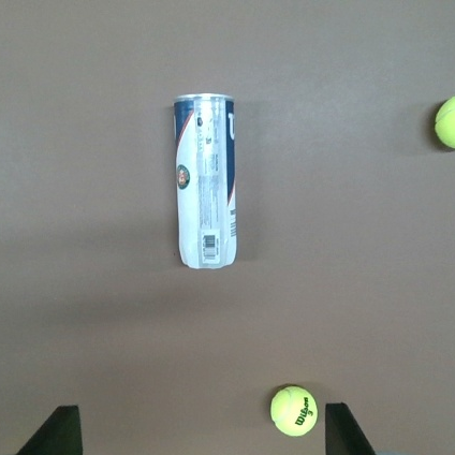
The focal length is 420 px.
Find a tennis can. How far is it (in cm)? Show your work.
Location: (205, 180)
Opposite edges: (203, 93), (207, 268)
Size in the image = √((207 − 203)² + (268 − 93)²) = 175 px
Actual size ≈ 20.7 cm
Distance from the camera = focal length × actual size ÷ size in the image = 420 × 20.7 ÷ 175 = 49.7 cm
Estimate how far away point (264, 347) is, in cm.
62.1
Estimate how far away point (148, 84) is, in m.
0.53
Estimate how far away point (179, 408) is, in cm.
64.7
